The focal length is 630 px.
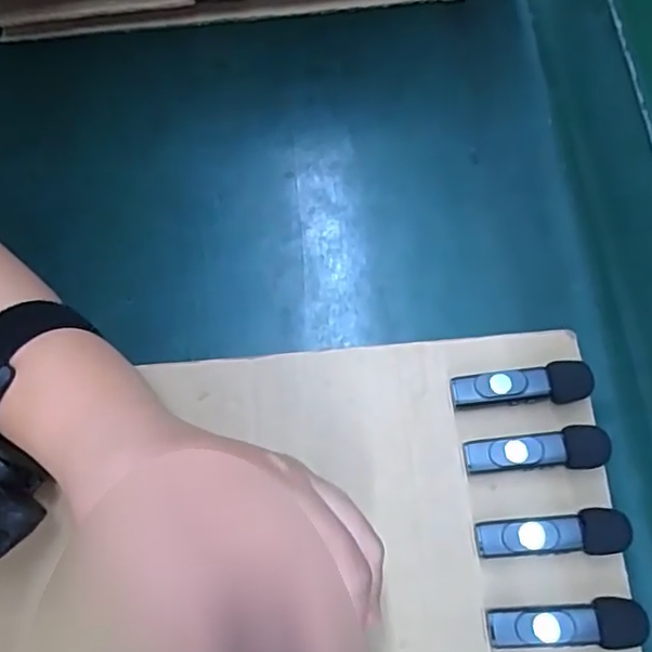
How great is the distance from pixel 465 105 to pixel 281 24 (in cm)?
13.1

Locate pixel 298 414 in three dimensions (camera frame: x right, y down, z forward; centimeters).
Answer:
(-1.4, 4.4, 31.4)

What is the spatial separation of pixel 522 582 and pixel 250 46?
344mm

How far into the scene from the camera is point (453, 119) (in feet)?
1.22

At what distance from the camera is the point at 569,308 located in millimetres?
323

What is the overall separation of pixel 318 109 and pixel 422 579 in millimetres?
268

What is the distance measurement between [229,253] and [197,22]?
0.537ft

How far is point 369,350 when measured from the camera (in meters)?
0.32

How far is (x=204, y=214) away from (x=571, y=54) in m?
0.24

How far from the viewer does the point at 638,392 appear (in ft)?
1.02

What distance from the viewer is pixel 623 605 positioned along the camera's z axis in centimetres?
26.6

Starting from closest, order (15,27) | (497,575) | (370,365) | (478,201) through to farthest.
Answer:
(497,575) → (370,365) → (478,201) → (15,27)

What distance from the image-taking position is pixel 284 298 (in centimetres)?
33.9

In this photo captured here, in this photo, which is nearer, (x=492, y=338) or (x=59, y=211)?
(x=492, y=338)

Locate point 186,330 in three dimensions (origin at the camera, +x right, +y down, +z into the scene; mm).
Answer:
(-74, 3, 336)

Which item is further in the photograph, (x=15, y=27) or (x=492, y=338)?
(x=15, y=27)

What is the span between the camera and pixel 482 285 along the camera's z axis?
0.33m

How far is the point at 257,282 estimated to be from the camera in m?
0.34

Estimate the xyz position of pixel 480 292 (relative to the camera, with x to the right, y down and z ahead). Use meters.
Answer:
(0.080, -0.017, 0.329)

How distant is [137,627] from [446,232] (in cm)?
25.8

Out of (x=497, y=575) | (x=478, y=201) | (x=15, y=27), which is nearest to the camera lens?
(x=497, y=575)

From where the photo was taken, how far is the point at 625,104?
14.69 inches

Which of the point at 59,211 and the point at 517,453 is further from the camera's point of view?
the point at 59,211
